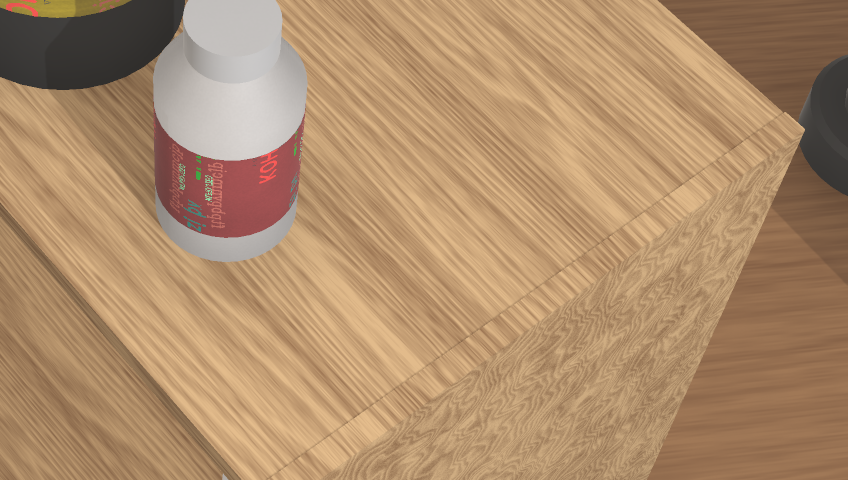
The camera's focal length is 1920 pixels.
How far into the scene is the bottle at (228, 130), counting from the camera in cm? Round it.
59 centimetres.
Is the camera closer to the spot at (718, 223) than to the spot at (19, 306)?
Yes.
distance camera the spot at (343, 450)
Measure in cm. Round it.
61 centimetres.
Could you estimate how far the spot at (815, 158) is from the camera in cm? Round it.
108 centimetres.
